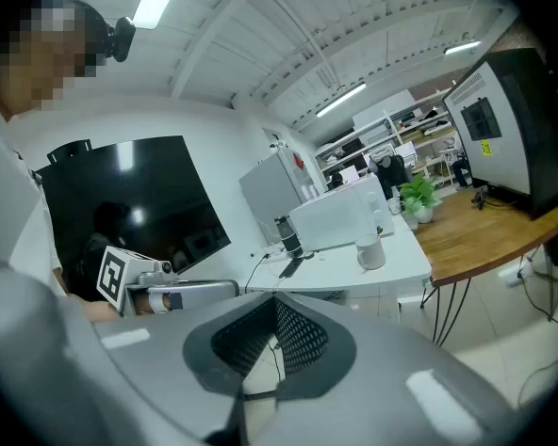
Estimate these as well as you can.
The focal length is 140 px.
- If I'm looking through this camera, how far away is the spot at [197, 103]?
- 129.0 centimetres
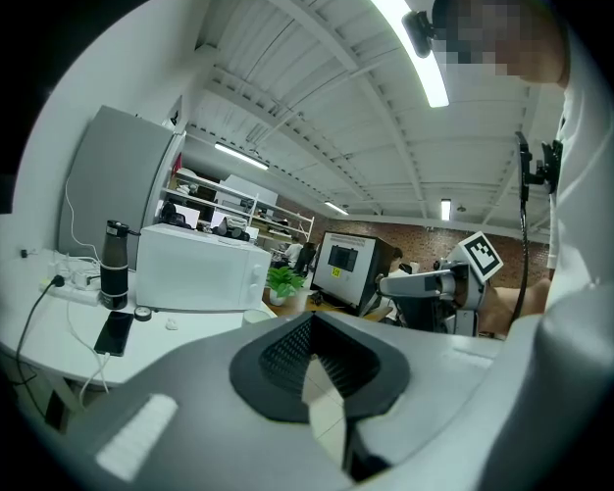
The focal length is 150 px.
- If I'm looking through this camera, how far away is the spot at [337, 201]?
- 476.8 centimetres
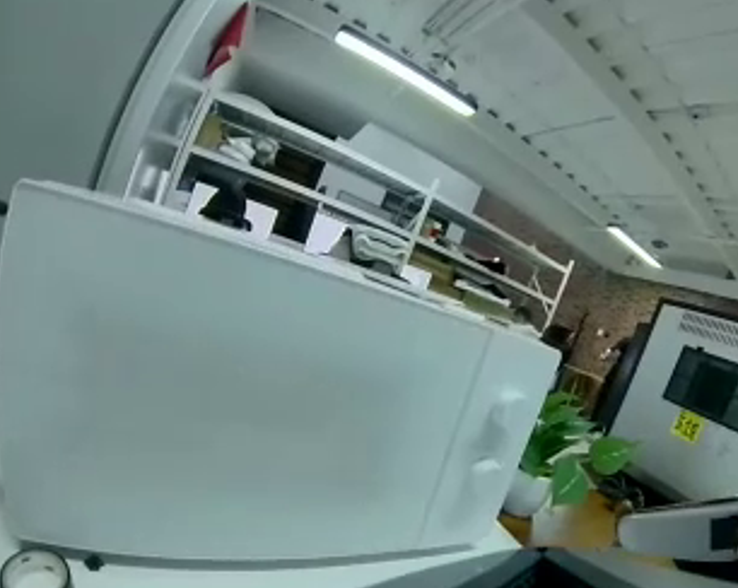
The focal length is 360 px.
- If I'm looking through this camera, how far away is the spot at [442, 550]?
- 33.5 centimetres
